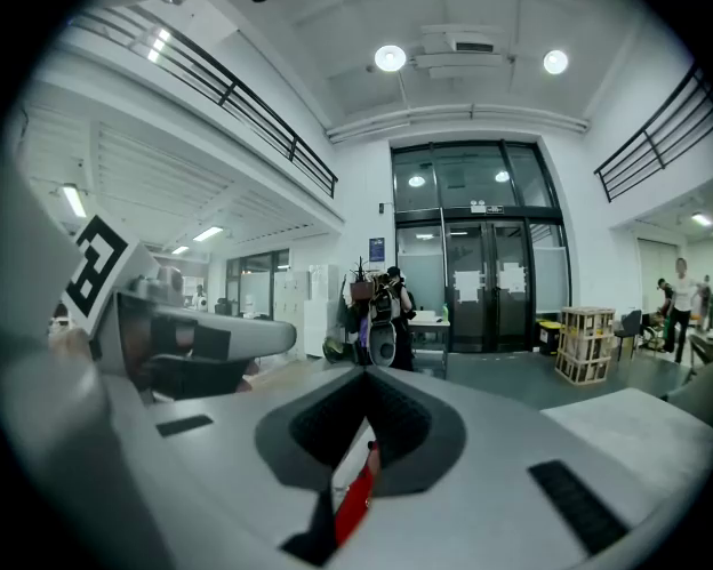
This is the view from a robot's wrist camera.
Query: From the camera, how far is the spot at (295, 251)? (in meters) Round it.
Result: 3.63 m.
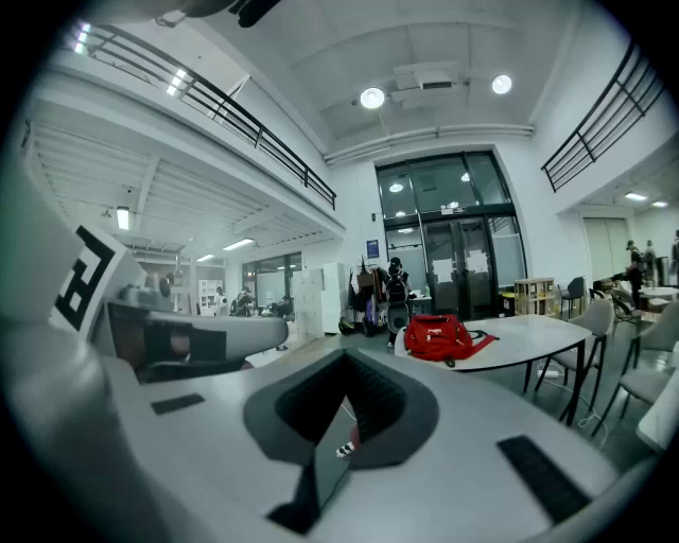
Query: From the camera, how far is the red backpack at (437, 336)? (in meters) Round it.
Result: 0.74 m.
